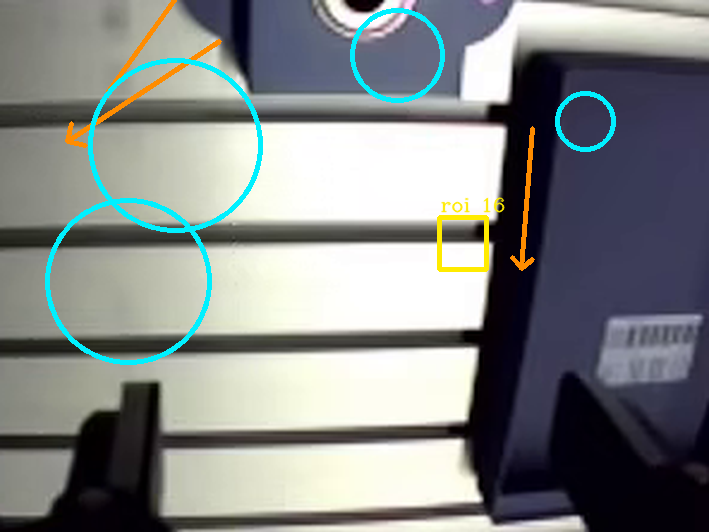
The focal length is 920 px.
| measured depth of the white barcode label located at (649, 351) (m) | 0.407 |
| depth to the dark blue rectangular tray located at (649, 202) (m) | 0.372 |
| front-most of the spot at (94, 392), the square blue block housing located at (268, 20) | square blue block housing located at (268, 20) |
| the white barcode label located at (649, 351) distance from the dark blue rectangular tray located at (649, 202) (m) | 0.074 |
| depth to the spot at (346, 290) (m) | 0.373 |
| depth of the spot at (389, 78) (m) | 0.310 |
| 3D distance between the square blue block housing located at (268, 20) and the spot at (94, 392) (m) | 0.177 |
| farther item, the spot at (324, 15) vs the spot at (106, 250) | spot at (106, 250) |
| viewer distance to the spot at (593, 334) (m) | 0.397 |
